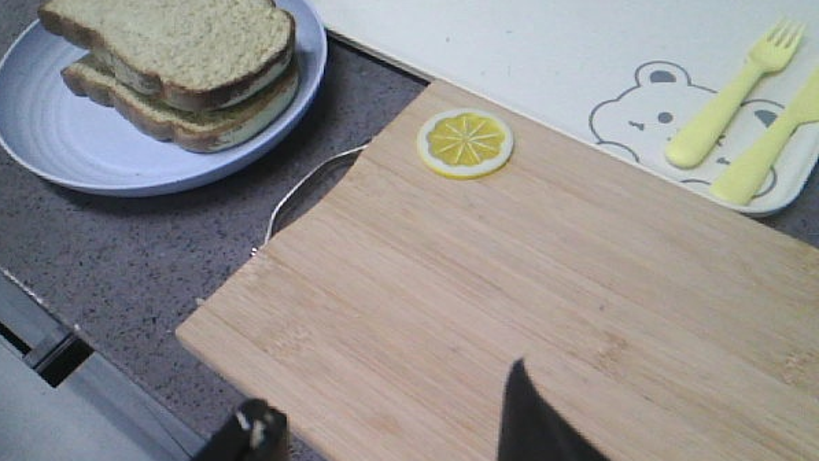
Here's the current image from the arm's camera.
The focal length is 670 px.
Counting the yellow lemon slice at (465, 143) and the bread at (170, 17), how many lie further right in the image than the bread at (170, 17): none or one?
(A) none
(B) one
(B) one

In the camera image, which way does the gripper travel when it goes straight from the bread at (170, 17) over to the yellow lemon slice at (465, 143): right or left?
(A) right
(B) left
(A) right

